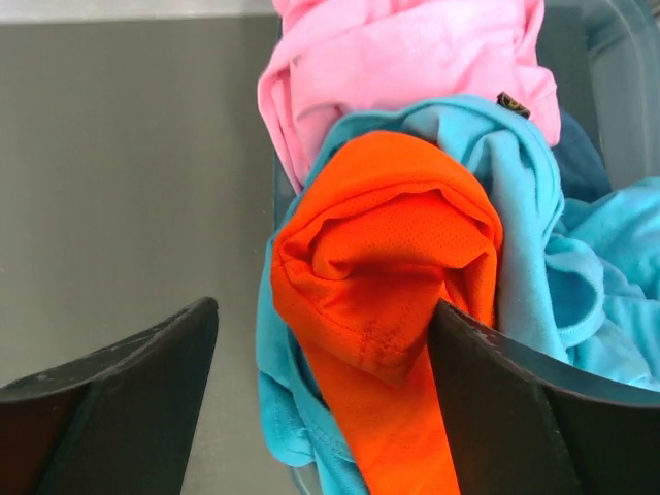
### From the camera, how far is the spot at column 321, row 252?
0.128 meters, roughly.

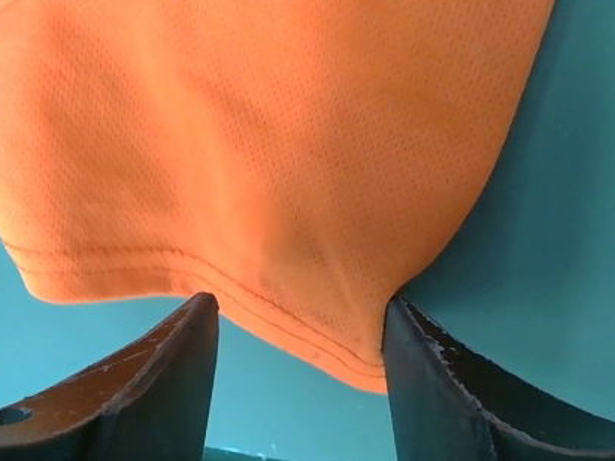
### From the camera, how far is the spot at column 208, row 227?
0.153 meters, roughly.

